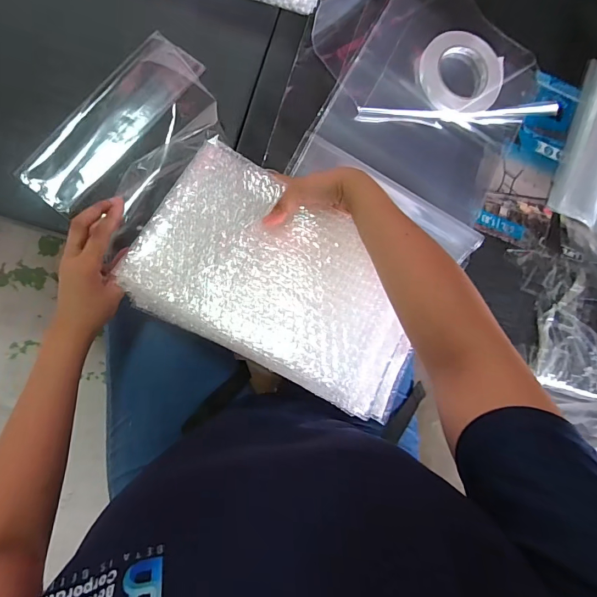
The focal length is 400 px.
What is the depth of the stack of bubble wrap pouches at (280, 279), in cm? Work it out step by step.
Opposite edges: (152, 215), (404, 366)
Actual size ≈ 30.9 cm
Size in the image = √((404 - 152)² + (366 - 215)²) = 294 px
Distance from the camera = focal length · actual size / size in the image = 400 · 30.9 / 294 = 42.0 cm
